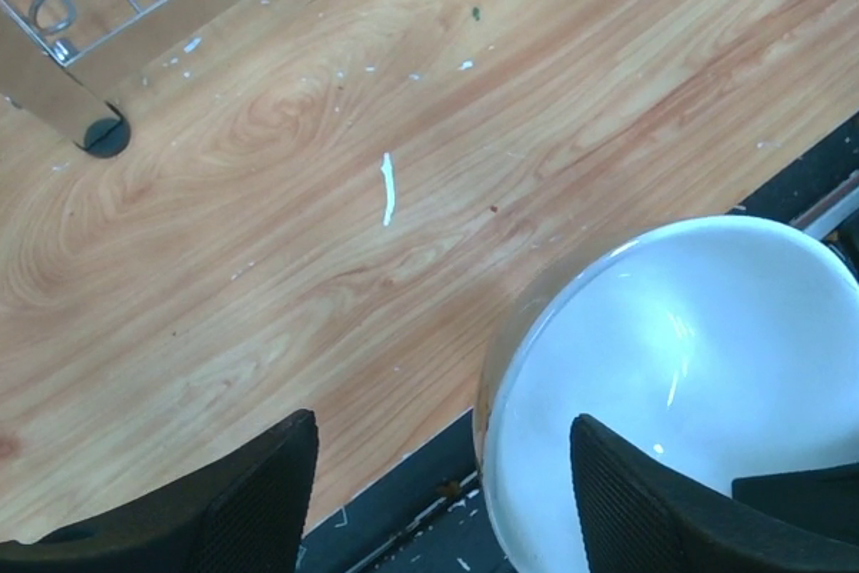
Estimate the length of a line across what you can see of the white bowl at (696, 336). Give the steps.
Real size ~ 10.4 cm
Edges: (484, 492), (852, 276)
Apparent size = sqrt((852 - 484)**2 + (492 - 276)**2) = 427 px
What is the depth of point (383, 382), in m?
0.298
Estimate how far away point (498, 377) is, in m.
0.146
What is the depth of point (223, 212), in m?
0.280
